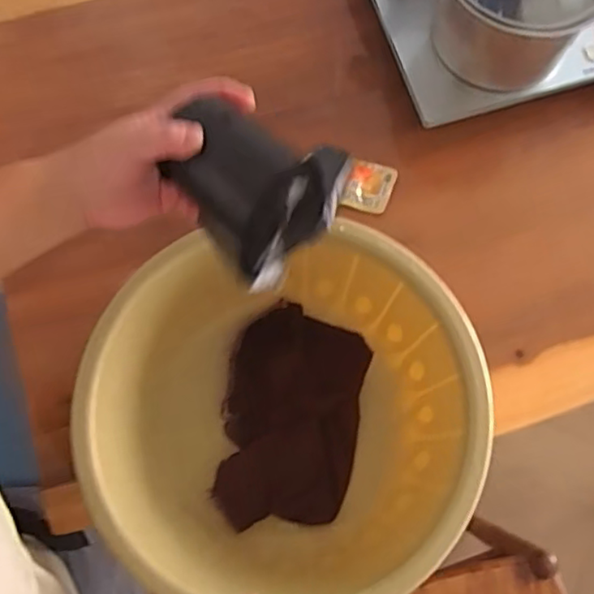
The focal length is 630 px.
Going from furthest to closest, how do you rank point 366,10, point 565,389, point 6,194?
point 366,10, point 565,389, point 6,194

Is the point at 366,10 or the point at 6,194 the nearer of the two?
the point at 6,194

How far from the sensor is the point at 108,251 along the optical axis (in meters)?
0.687

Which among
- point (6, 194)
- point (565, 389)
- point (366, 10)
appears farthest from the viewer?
point (366, 10)

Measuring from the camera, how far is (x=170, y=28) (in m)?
0.789

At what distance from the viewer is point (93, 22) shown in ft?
2.595

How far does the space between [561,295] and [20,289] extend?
1.903 feet

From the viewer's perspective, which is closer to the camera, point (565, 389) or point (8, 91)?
point (565, 389)

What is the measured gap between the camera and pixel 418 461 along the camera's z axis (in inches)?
23.48

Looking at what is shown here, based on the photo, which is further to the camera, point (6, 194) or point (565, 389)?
point (565, 389)

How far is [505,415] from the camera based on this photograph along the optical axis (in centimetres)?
64.1

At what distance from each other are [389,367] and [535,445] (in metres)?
0.999

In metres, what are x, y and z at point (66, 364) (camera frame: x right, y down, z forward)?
(-0.244, 0.071, 0.669)

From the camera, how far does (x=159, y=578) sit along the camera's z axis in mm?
470

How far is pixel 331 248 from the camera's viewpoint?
0.585 meters

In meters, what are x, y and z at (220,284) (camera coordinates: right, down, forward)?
(-0.076, -0.013, 0.624)

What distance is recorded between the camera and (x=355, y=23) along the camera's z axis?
769mm

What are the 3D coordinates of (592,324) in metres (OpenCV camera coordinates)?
(0.311, 0.028, 0.664)

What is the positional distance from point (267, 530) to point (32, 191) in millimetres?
369

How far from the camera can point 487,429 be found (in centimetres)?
50.1

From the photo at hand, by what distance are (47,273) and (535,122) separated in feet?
1.891

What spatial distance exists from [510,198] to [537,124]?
108mm

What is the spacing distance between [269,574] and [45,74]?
0.637 m
